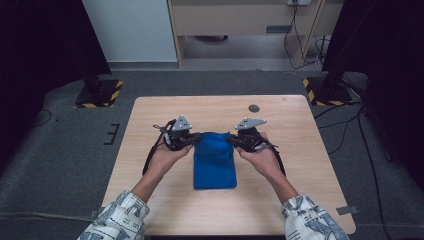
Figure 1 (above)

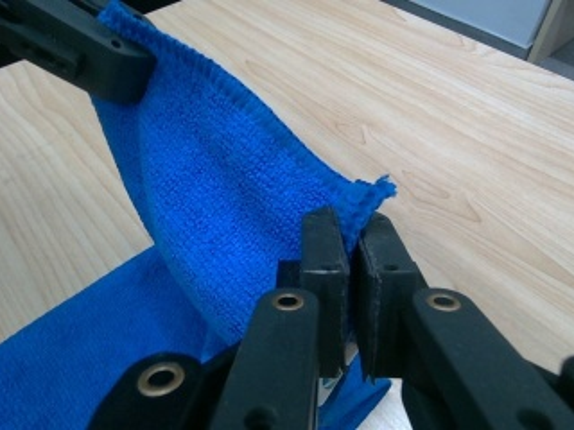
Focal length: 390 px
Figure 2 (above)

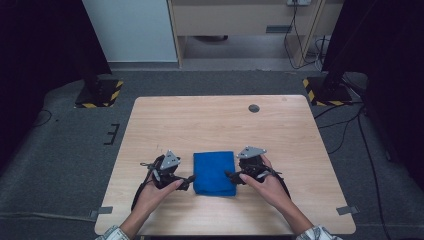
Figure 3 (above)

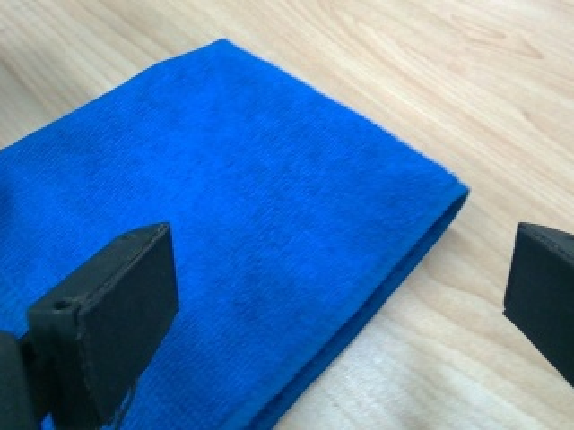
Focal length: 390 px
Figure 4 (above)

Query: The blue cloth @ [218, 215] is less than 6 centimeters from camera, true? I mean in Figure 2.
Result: No.
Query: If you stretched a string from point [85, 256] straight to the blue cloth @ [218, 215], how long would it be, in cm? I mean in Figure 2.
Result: 17.1
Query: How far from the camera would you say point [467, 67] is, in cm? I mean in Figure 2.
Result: 34.2
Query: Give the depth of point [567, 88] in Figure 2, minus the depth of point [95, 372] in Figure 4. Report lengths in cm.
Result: 24.9
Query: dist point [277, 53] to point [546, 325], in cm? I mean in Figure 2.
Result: 31.5
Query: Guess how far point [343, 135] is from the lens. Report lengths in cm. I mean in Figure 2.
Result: 29.7
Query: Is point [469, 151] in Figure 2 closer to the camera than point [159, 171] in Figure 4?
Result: No.
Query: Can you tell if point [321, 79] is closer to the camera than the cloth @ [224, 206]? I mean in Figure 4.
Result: No.
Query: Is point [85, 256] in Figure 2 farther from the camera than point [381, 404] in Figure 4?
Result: Yes.
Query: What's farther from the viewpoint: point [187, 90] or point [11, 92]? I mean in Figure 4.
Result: point [11, 92]
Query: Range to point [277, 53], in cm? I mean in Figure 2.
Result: 37.6
